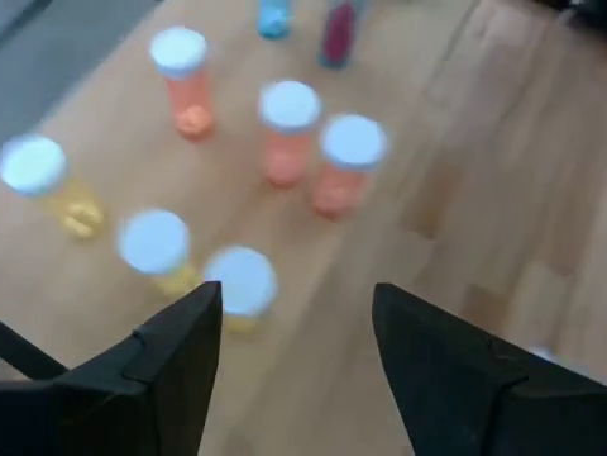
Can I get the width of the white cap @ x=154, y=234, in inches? 1.1
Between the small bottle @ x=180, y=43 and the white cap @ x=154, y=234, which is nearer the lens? white cap
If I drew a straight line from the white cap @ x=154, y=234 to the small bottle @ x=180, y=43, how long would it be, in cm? 9.8
